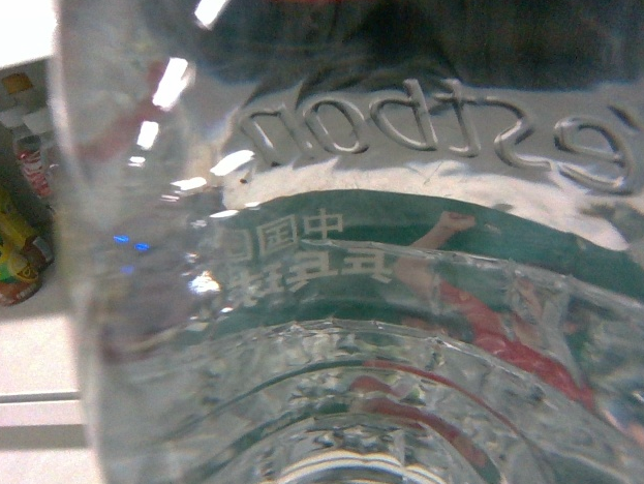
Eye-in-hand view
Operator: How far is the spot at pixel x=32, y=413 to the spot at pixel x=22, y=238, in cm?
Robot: Somewhere around 26.0 centimeters.
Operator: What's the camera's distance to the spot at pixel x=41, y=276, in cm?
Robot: 59.7 centimeters or so.
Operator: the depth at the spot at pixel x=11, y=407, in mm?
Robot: Maybe 417 millimeters.
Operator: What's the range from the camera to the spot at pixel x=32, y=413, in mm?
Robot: 409 millimeters or so.
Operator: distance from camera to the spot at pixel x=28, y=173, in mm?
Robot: 487 millimeters.
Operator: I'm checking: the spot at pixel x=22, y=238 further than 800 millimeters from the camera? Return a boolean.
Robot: False
